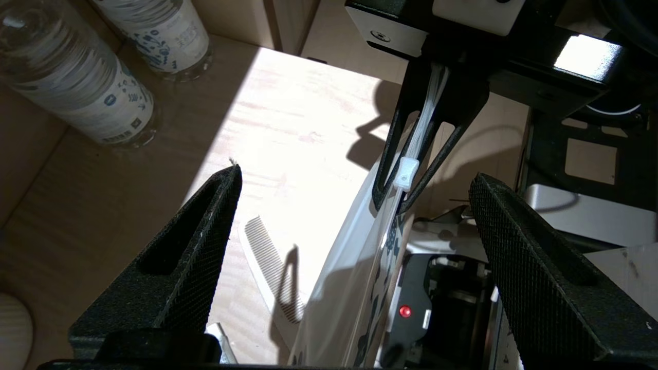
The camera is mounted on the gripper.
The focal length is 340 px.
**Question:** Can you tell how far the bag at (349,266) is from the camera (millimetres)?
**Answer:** 153 millimetres

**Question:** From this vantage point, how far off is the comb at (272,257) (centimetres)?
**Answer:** 29.2 centimetres

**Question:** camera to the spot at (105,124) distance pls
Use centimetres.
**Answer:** 27.6 centimetres

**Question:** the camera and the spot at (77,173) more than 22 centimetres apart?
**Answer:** Yes

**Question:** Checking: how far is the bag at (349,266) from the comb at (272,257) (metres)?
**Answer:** 0.152 metres

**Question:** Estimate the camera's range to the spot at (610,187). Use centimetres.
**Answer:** 40.0 centimetres

